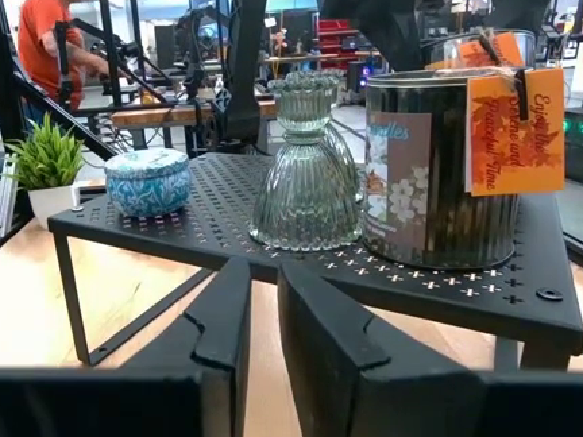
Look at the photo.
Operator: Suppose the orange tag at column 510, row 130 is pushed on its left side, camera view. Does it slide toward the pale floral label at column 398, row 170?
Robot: no
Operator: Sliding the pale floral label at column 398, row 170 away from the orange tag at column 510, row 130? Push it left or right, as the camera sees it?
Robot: left
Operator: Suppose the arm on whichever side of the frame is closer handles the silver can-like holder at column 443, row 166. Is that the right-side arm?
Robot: yes
